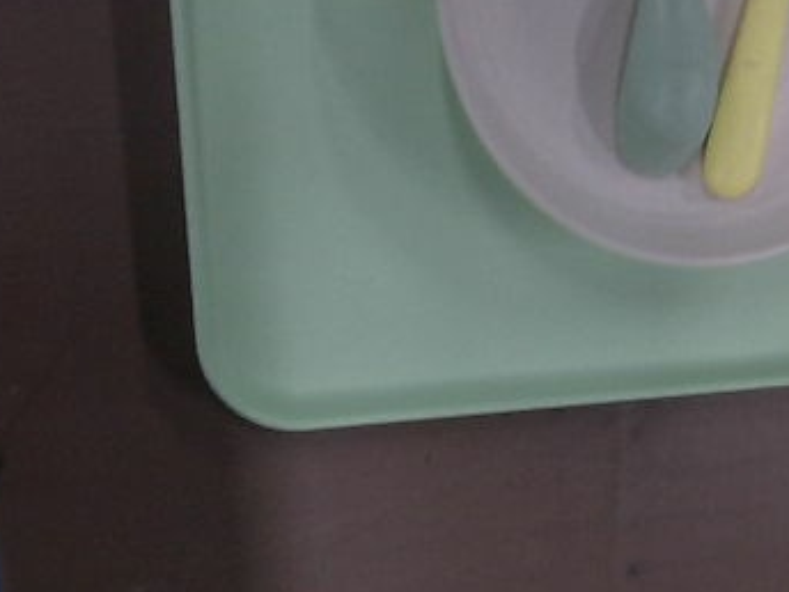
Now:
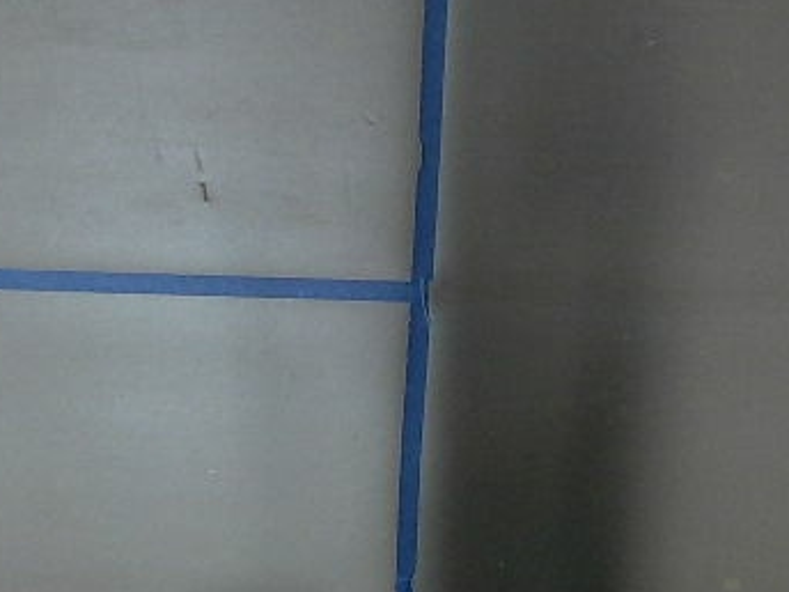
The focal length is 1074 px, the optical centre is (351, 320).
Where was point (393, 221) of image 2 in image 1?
out of view
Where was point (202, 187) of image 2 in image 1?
out of view
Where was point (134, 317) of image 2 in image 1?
out of view
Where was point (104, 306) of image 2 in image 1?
out of view
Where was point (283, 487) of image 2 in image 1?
out of view
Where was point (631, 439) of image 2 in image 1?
out of view
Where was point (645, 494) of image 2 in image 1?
out of view
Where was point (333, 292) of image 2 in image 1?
out of view
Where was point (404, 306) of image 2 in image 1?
out of view
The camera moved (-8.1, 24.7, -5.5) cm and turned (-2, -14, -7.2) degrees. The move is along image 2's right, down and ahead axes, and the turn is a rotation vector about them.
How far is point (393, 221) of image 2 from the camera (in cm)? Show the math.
In image 1: out of view, so can't triangulate
Depth ≈ 48.8 cm
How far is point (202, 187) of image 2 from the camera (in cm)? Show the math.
In image 1: out of view, so can't triangulate
Depth ≈ 48.7 cm
